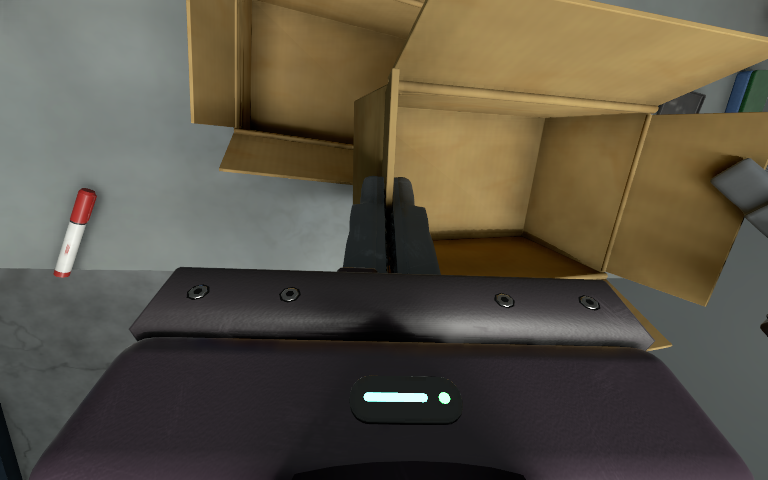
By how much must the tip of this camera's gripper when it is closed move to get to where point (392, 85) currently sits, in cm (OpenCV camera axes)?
(0.2, -3.5, -4.4)

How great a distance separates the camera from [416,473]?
40mm

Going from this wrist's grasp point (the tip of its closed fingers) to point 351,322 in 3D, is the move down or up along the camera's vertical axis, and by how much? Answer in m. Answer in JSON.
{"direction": "down", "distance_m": 0.042}

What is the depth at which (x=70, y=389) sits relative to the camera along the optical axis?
1.376m

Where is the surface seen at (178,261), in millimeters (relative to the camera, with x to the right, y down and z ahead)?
(-327, 34, 491)

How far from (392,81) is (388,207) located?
4.9 cm

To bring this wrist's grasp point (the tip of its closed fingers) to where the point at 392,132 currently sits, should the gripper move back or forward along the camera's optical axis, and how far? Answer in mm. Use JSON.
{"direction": "back", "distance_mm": 39}

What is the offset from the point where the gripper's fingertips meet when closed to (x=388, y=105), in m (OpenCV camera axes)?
(0.001, -0.034, -0.028)

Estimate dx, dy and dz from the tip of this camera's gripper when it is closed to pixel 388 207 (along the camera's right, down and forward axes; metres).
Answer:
(0.001, 0.010, -0.029)

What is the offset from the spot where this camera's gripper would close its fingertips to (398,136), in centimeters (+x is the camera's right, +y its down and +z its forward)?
(1.3, -7.5, 13.5)

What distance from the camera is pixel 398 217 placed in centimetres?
12.5

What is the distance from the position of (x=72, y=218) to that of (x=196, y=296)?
1.713 ft

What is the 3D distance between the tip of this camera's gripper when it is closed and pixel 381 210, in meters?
0.035

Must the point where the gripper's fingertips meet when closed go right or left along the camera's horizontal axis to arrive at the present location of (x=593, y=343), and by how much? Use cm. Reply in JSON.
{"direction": "right", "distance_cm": 4.4}

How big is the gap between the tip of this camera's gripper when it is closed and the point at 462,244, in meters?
0.195

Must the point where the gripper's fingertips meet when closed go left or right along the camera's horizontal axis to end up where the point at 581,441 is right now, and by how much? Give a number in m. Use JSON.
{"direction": "right", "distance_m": 0.030}

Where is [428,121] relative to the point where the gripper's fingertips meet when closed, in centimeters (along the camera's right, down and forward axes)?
(4.2, -9.1, 13.8)

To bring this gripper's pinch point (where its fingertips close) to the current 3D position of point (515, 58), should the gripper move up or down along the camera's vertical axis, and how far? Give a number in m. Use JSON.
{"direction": "up", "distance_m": 0.071}

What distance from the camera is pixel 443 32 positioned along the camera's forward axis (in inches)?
5.52
